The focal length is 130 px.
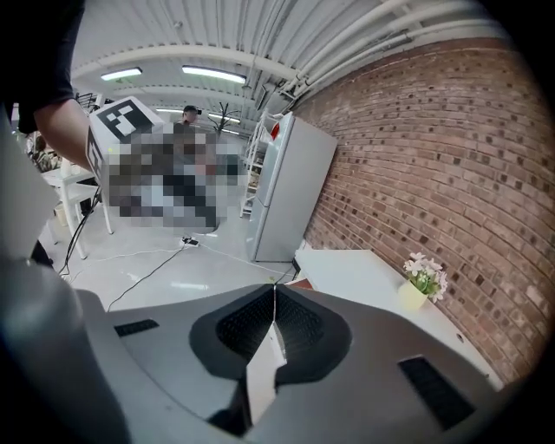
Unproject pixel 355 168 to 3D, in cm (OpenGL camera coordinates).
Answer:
(69.7, 45.6, -100.2)

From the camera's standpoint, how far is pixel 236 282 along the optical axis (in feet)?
3.84

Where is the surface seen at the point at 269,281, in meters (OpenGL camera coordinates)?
(-0.067, -0.625, -1.294)

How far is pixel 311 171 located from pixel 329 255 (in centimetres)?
88.9

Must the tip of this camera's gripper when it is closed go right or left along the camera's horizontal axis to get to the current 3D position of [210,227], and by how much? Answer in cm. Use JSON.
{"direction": "left", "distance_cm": 7.4}

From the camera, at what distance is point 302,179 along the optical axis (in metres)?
1.20

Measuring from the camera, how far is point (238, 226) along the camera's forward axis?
2.16m

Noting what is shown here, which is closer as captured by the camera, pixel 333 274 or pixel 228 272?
pixel 333 274

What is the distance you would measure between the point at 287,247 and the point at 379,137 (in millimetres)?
1409

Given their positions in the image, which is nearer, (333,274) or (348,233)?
(333,274)

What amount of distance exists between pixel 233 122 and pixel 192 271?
220.95 inches

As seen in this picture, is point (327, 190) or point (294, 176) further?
point (327, 190)

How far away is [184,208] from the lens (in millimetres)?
131

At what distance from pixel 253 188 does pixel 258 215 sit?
124.8 cm

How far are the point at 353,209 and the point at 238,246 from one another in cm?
138.8

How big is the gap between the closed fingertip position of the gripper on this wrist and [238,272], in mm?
1328

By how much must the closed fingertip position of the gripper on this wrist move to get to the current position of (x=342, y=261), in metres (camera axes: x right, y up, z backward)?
(0.324, -0.138, -0.463)

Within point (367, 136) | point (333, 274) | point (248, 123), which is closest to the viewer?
point (333, 274)

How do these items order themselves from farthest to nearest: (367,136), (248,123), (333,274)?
(248,123)
(367,136)
(333,274)

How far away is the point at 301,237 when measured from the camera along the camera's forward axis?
1528 millimetres

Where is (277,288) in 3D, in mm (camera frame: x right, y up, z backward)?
(2, -56, -102)

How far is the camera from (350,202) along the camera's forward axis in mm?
1033

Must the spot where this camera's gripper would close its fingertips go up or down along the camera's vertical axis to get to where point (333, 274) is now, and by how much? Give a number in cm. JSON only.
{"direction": "down", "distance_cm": 15.3}

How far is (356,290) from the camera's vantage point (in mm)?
403

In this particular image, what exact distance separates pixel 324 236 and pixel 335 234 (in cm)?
14.1

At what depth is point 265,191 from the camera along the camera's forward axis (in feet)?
4.05

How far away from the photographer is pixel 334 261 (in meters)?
0.55
